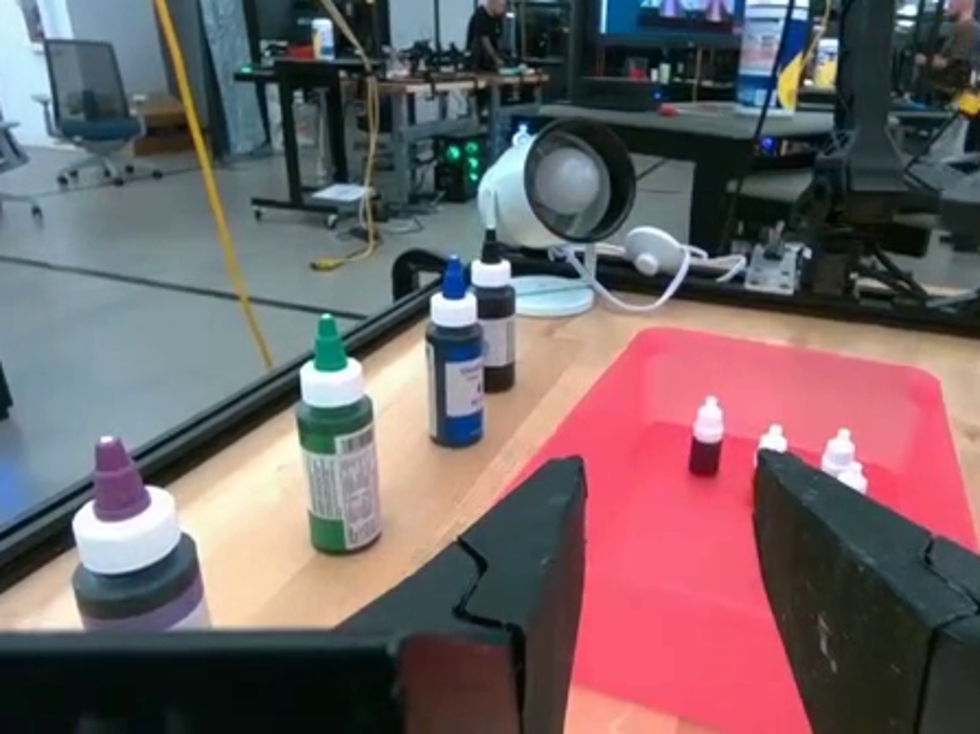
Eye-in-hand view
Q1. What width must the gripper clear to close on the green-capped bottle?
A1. Best guess: 3.2 centimetres.

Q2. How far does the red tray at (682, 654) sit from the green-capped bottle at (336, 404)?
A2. Approximately 18.2 centimetres.

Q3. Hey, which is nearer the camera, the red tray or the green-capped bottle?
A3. It looks like the red tray is nearer.

